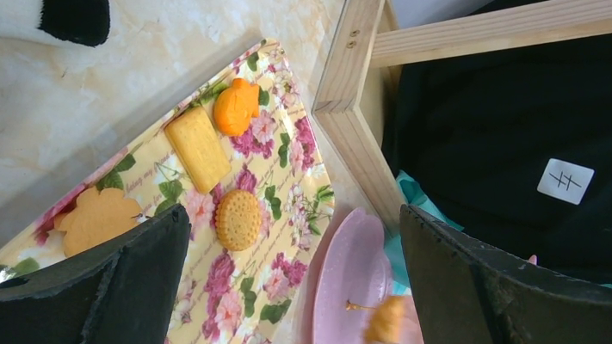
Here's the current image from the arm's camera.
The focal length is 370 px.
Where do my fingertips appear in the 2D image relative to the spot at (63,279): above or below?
Above
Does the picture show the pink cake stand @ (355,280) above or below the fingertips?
Below
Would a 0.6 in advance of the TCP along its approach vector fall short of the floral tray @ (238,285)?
Yes
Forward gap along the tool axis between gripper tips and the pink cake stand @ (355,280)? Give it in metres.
0.130 m
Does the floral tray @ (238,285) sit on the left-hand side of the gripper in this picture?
Yes
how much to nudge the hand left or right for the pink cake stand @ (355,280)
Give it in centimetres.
Right 8.6 cm
